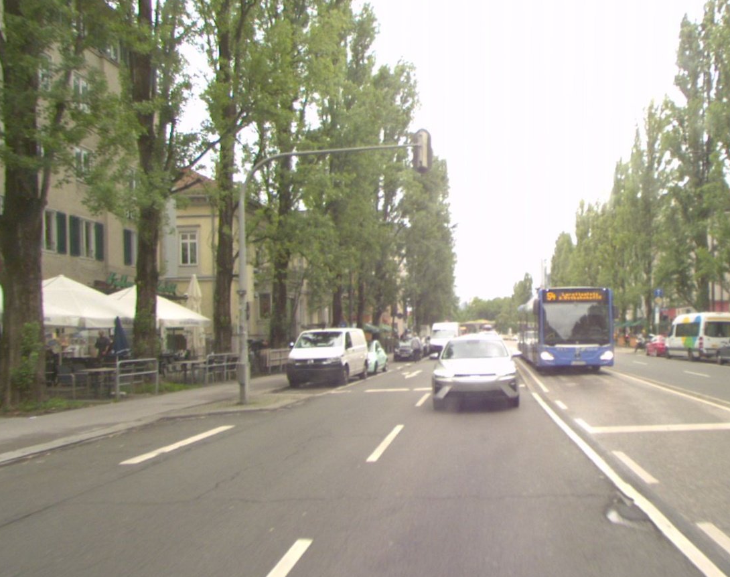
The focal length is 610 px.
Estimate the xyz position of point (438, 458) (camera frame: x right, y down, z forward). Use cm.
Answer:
(104, 230, 802)

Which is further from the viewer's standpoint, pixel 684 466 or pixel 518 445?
pixel 518 445

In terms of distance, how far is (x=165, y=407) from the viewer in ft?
50.9

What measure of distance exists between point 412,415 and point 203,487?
613cm

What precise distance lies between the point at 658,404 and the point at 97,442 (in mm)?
10678

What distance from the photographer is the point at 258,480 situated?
7387 mm

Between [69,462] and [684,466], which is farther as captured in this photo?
[69,462]

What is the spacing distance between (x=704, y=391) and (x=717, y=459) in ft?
30.4

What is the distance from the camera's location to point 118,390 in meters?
19.5

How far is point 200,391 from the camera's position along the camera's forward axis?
20.2 m

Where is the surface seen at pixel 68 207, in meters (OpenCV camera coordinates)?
(-11.33, -3.03, 27.26)

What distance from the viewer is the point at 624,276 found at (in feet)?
211

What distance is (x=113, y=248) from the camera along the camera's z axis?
2979cm

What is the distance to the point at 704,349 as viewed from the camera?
2782 cm

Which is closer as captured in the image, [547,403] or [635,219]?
[547,403]

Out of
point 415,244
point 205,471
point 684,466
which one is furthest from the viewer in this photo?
point 415,244

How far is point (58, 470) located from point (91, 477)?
0.98 metres

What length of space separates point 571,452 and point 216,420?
800cm

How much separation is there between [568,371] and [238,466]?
53.6 ft

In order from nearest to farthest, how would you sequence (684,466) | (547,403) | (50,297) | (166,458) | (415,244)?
(684,466), (166,458), (547,403), (50,297), (415,244)

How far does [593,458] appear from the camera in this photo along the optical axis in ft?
24.1

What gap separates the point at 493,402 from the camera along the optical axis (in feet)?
45.0

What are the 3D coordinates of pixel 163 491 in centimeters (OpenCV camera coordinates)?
(-217, 231, 720)
